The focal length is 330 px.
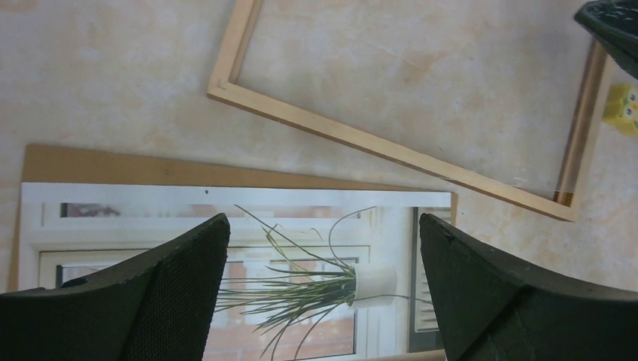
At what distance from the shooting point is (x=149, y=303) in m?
0.08

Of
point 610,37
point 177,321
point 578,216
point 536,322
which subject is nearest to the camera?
point 536,322

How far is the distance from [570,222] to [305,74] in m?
0.38

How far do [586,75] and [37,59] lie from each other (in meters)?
0.59

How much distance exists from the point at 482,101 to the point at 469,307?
1.094ft

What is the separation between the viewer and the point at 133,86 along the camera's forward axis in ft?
0.92

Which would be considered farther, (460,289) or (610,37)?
(610,37)

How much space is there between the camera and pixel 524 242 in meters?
0.39

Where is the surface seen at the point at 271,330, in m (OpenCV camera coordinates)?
(-0.051, 0.144, 0.311)

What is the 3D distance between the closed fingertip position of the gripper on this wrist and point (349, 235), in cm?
18.6

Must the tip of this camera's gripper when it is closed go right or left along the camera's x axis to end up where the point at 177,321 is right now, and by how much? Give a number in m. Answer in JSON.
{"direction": "left", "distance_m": 0.043}

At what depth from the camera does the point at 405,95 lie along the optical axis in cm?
34.8

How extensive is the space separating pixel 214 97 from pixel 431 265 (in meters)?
0.24

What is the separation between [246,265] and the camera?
0.30 metres

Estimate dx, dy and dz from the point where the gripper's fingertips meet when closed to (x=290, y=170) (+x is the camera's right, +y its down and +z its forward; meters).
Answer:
(-0.033, -0.029, 0.168)

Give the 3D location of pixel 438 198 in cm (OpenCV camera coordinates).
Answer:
(12.4, 1.9, 35.3)

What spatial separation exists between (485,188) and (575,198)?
5.42 inches

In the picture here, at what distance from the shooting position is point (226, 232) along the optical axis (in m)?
0.14

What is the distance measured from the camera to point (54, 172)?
265 mm

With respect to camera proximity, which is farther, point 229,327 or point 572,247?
point 572,247

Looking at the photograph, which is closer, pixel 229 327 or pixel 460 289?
pixel 460 289

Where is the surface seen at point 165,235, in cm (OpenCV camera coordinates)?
(-14.0, 4.9, 28.6)

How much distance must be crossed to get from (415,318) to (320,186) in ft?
0.58

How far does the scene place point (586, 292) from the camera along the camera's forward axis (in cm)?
6.3

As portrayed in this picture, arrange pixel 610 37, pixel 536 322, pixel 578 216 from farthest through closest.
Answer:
pixel 578 216 → pixel 610 37 → pixel 536 322

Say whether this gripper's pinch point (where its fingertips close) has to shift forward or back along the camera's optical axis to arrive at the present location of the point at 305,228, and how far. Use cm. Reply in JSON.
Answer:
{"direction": "forward", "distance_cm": 16.9}

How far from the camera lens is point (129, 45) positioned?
281 millimetres
